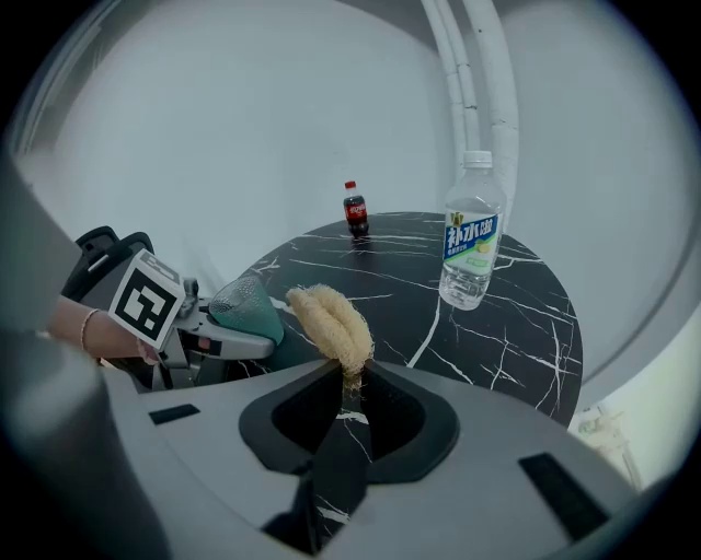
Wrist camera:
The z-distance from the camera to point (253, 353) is 17cm.
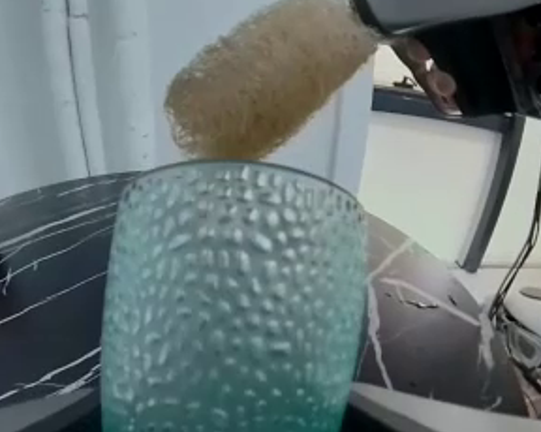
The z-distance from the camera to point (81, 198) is 43cm.
